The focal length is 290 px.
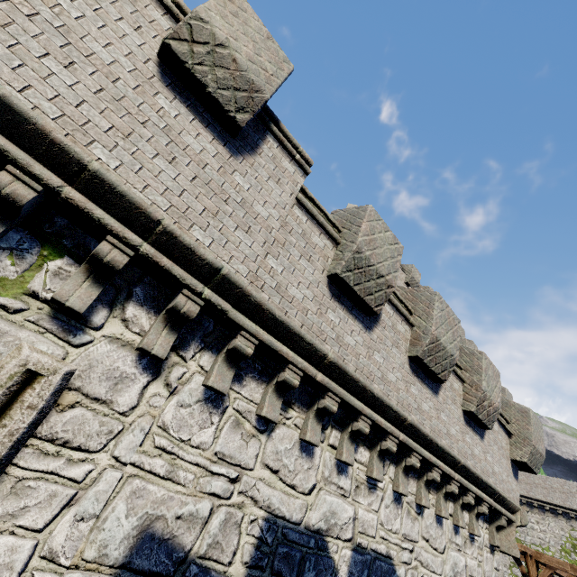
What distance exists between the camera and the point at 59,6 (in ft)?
10.5

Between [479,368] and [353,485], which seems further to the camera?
[479,368]

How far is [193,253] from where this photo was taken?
364cm

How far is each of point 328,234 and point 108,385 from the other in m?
4.19

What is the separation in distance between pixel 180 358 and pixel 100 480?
4.76ft

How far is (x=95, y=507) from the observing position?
2.97 m

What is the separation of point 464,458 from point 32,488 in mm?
8823

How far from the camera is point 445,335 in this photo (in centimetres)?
691

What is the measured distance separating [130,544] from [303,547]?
269cm

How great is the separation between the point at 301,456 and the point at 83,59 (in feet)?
20.1

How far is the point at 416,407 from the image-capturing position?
6.43m

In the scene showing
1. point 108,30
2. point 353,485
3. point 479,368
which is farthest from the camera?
point 479,368

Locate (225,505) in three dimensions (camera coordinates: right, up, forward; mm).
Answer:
(-837, -2898, 3855)

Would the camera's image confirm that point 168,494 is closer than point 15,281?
No

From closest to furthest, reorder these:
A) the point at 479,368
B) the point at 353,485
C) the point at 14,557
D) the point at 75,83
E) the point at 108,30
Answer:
the point at 14,557 → the point at 75,83 → the point at 108,30 → the point at 353,485 → the point at 479,368

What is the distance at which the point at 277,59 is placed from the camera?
15.3 ft

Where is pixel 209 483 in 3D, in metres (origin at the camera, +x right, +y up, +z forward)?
(-1.03, -2.55, 3.77)

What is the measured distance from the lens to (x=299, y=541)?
4473 mm

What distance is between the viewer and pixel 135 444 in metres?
3.30

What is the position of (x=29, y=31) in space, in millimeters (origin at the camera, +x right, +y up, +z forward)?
(-2657, 2638, 2957)

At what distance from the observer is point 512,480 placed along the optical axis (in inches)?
375

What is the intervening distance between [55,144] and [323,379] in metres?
4.59

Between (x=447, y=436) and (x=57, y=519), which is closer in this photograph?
(x=57, y=519)
